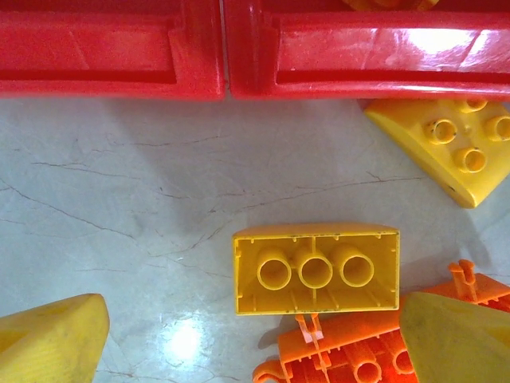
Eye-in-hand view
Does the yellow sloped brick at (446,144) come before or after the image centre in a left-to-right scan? After
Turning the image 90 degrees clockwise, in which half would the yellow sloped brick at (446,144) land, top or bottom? Bottom
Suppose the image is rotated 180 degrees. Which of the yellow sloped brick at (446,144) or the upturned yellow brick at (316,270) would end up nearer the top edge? The upturned yellow brick
